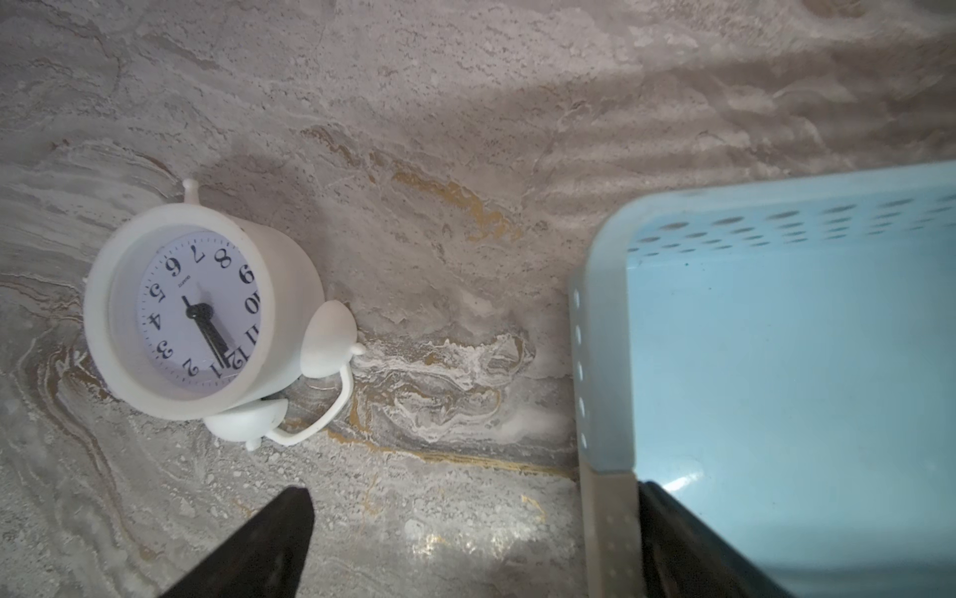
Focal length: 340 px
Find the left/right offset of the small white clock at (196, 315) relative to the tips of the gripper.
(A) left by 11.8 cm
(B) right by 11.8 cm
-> A
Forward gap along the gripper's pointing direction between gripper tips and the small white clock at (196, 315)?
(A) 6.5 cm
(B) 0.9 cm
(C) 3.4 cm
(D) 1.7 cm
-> A
